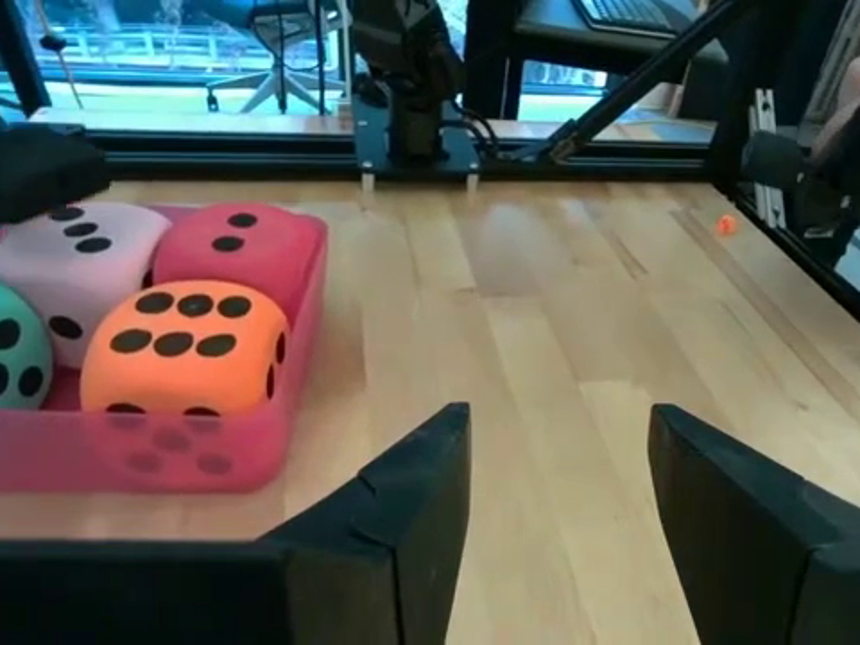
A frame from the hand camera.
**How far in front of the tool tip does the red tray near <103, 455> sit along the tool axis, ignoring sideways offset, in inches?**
Roughly 5.5 in.

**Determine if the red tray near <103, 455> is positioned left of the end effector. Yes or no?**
Yes.

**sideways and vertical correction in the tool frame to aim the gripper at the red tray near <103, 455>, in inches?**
Left 8.0 in, down 3.8 in.

